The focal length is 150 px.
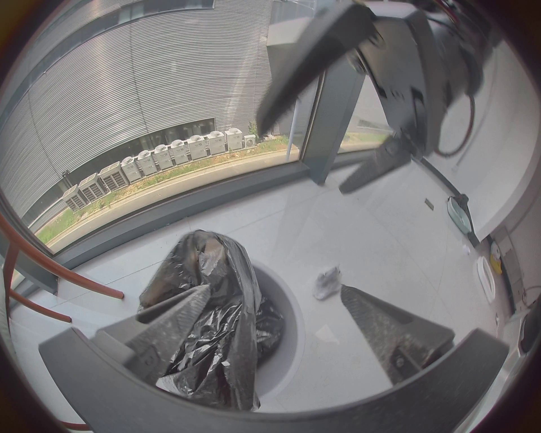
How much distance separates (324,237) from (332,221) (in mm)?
100

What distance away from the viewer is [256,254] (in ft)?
1.577

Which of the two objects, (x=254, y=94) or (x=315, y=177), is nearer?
(x=254, y=94)

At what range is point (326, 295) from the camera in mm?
407

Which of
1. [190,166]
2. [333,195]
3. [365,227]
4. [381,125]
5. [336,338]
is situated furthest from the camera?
[381,125]

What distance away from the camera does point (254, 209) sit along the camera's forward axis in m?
0.605

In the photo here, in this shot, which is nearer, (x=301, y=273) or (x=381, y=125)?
(x=301, y=273)

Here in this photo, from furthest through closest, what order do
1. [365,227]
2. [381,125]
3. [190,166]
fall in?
[381,125], [365,227], [190,166]

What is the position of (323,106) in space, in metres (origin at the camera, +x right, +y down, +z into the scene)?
(0.235, -0.480, 0.522)

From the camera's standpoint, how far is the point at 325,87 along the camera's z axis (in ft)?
1.522

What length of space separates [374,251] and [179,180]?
2.778ft

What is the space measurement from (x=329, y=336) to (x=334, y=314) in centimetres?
6.8

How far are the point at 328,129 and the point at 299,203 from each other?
36.1 cm

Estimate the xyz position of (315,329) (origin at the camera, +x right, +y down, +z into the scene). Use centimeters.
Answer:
(13.3, 32.5, 34.7)

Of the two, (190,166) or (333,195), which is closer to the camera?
(190,166)

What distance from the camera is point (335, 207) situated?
2.166 ft

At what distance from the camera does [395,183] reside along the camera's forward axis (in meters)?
0.942

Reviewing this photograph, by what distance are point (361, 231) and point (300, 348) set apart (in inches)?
23.17

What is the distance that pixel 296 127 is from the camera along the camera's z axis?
616mm

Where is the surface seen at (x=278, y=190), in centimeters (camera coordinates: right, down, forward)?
(4.4, -12.2, 69.1)

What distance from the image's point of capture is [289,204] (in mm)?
643

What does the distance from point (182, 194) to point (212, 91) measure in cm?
39.7

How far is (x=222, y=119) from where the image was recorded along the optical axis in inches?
16.79
